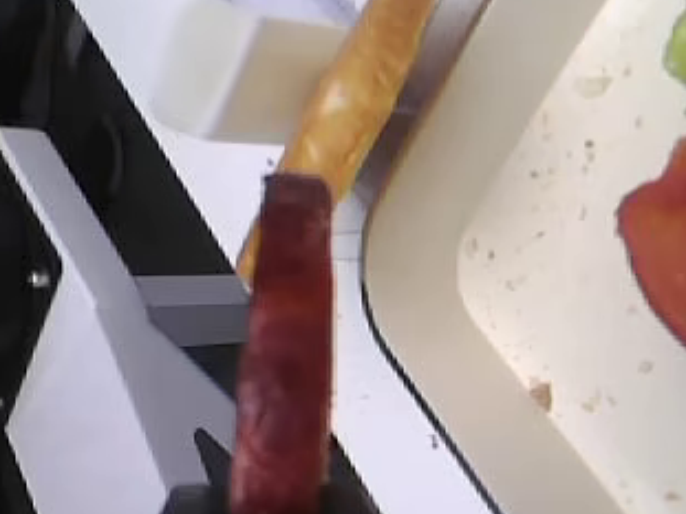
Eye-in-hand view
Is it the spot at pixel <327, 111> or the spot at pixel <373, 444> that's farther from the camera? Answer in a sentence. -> Of the spot at pixel <327, 111> and the spot at pixel <373, 444>, the one sitting further away is the spot at pixel <373, 444>.
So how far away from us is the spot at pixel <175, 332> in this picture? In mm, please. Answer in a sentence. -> Looking through the camera, the spot at pixel <175, 332> is about 422 millimeters away.
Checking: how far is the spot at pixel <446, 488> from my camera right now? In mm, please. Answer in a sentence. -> The picture puts the spot at pixel <446, 488> at a depth of 287 millimeters.
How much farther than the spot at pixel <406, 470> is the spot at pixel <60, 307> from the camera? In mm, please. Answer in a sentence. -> In this image, the spot at pixel <60, 307> is behind the spot at pixel <406, 470> by roughly 113 millimeters.
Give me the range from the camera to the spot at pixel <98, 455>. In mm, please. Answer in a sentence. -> In this image, the depth of the spot at pixel <98, 455> is roughly 431 millimeters.
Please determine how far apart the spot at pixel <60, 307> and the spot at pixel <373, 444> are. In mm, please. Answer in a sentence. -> The distance of the spot at pixel <60, 307> from the spot at pixel <373, 444> is about 160 millimeters.
